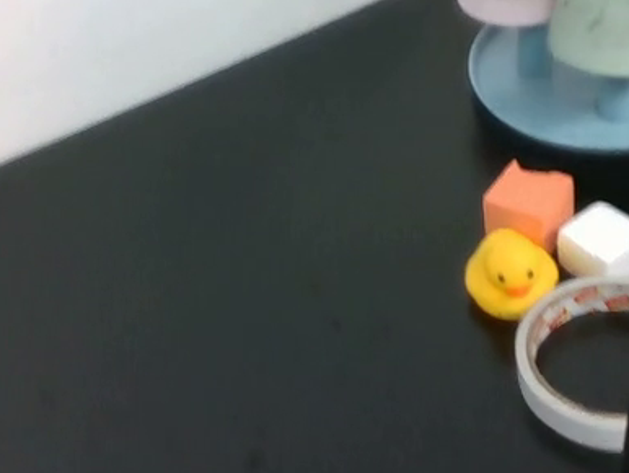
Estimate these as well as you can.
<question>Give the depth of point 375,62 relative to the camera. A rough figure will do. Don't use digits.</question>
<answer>Seventy-three centimetres</answer>
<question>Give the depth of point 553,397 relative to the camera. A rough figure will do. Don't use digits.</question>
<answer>Forty-eight centimetres</answer>
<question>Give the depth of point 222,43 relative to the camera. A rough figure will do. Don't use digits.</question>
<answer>Seventy-seven centimetres</answer>
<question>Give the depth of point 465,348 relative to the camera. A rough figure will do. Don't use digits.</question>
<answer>Fifty-three centimetres</answer>
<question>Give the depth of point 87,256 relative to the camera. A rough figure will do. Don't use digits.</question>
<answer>Sixty-three centimetres</answer>
